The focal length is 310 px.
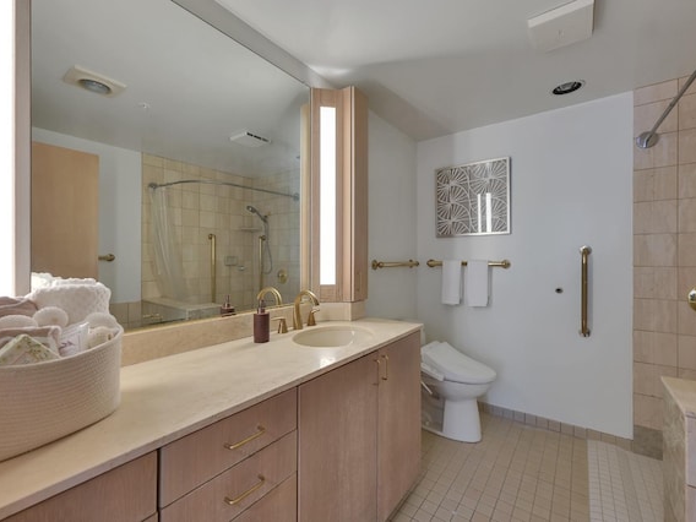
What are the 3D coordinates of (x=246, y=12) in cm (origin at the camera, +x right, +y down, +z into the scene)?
(-44, -107, 136)

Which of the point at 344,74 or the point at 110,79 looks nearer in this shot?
the point at 110,79

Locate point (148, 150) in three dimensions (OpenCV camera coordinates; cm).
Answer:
(-74, -41, 116)

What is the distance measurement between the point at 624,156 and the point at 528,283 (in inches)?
38.1

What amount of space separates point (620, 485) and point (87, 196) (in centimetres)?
273

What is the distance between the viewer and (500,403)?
2.37 meters

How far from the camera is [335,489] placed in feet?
3.50

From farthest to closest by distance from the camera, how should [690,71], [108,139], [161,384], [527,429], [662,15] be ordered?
[527,429] > [690,71] > [662,15] > [108,139] > [161,384]

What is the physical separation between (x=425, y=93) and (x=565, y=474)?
2.36 meters

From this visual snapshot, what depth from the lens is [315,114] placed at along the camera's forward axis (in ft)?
5.95

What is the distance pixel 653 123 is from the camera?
1.87m

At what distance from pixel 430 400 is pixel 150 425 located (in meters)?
2.06

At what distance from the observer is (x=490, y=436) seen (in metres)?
2.11

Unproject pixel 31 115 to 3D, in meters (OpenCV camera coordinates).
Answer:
(-0.89, -0.41, 0.89)

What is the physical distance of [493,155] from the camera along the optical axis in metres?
2.39

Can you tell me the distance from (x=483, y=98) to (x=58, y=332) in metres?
2.34

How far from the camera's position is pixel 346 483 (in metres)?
1.11

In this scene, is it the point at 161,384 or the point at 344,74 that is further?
the point at 344,74

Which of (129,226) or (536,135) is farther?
(536,135)

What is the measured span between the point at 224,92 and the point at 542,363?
256cm

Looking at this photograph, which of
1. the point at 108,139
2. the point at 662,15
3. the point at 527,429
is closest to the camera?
the point at 108,139

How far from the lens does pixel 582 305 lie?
2.02 metres

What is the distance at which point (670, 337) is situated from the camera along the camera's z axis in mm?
1821
